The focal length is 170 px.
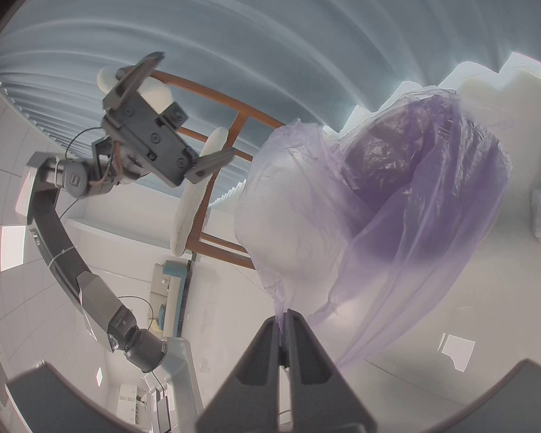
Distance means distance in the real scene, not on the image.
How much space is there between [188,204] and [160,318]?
4.160 metres

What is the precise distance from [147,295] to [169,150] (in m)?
4.424

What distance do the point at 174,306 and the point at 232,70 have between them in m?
4.092

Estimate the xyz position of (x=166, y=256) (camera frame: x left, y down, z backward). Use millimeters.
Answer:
(2311, 851, -3493)

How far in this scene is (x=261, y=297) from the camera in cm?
81.3

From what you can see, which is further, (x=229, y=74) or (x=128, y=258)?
(x=128, y=258)

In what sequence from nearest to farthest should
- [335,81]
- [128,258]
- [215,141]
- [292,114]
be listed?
[215,141]
[335,81]
[292,114]
[128,258]

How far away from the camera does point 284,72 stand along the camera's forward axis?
0.474 meters

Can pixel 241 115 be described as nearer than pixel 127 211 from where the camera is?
Yes

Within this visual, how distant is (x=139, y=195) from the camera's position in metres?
3.263

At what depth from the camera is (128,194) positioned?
10.350 ft

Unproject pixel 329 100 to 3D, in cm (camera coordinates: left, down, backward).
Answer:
(-20.1, -41.9, -53.8)

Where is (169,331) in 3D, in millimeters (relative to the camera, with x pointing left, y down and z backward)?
(2256, 2414, -3043)

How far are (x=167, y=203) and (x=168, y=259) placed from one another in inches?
48.08

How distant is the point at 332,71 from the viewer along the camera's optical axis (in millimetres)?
408

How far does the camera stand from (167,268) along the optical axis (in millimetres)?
3323

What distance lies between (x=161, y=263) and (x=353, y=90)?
4.246m

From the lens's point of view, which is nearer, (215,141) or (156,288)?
(215,141)

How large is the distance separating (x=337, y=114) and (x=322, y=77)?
14.5cm

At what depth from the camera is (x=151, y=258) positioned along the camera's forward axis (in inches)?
131.87

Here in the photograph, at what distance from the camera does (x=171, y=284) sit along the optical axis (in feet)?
10.782

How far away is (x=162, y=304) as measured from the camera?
3.288m

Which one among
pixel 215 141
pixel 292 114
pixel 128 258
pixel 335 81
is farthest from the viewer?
pixel 128 258
